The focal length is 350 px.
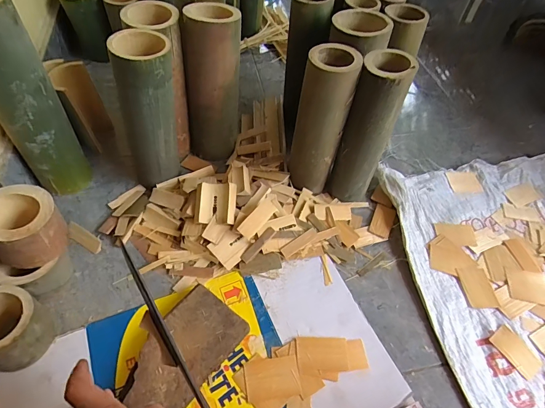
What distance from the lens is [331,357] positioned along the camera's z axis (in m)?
0.51

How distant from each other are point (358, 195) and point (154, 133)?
0.40 metres

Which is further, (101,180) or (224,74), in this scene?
(101,180)

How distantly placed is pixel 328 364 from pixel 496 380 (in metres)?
0.25

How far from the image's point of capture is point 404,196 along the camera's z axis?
682 millimetres

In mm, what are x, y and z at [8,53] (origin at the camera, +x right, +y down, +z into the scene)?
(-349, -200, 462)

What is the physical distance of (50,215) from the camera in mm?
470

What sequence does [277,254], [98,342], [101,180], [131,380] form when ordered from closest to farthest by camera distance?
[131,380]
[98,342]
[277,254]
[101,180]

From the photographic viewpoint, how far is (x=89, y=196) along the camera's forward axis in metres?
0.67

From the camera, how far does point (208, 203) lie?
1.985ft

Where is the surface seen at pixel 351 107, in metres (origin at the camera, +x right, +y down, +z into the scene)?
(0.127, -0.154, 0.560)

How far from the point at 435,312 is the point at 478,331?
7.2 centimetres

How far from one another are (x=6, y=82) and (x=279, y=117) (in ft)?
1.64

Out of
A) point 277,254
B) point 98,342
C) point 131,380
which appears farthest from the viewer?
point 277,254

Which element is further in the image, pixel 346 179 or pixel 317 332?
pixel 346 179

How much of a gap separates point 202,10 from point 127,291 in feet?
1.55

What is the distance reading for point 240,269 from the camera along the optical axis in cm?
58.5

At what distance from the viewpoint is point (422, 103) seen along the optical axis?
1001 millimetres

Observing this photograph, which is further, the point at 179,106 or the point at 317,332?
the point at 179,106

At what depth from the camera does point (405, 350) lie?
20.90 inches

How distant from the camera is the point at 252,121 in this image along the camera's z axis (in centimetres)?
81.6

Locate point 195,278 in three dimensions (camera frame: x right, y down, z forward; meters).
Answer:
(-0.127, 0.122, 0.575)

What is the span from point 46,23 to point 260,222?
70.9 cm
